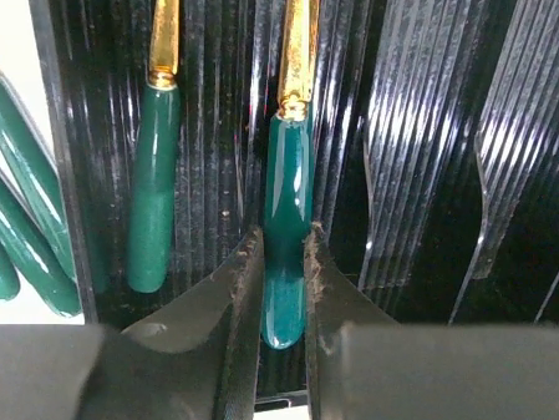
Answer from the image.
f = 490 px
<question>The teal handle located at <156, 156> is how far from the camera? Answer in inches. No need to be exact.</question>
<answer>Somewhere near 6 inches.</answer>
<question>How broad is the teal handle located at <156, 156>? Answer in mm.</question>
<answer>Somewhere near 13 millimetres.</answer>
